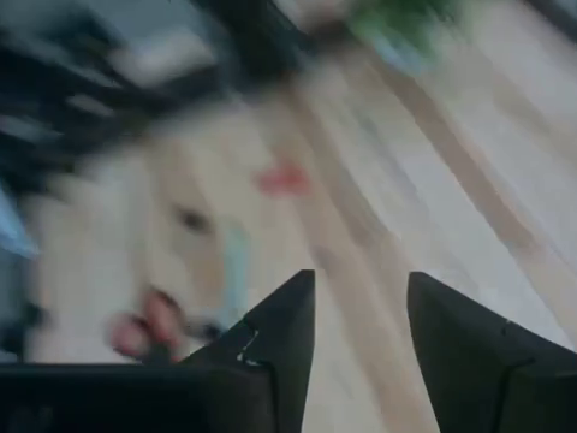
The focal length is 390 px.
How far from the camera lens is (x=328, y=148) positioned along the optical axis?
473mm

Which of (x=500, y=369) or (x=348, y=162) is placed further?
(x=348, y=162)

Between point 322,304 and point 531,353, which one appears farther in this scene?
point 322,304

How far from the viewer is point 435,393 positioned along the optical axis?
0.083 meters

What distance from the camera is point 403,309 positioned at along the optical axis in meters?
0.359

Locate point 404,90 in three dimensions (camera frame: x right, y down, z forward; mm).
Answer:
(149, -160, 486)

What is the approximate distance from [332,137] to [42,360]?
0.403 metres

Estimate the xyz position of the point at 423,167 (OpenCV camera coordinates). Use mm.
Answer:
(152, -55, 425)

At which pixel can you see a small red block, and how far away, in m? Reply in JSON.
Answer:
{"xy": [283, 181], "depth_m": 0.467}

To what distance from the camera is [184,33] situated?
0.640m

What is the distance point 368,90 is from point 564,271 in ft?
1.017

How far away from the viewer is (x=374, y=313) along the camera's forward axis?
0.365 metres

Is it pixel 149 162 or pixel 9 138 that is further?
pixel 149 162

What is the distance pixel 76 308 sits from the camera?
17.96 inches

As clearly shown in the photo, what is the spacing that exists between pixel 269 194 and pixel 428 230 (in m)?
0.185

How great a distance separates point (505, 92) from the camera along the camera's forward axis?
17.51 inches

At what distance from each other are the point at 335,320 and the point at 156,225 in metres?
0.248

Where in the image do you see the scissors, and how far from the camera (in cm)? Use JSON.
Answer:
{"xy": [147, 324], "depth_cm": 42.2}

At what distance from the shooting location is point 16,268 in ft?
1.660
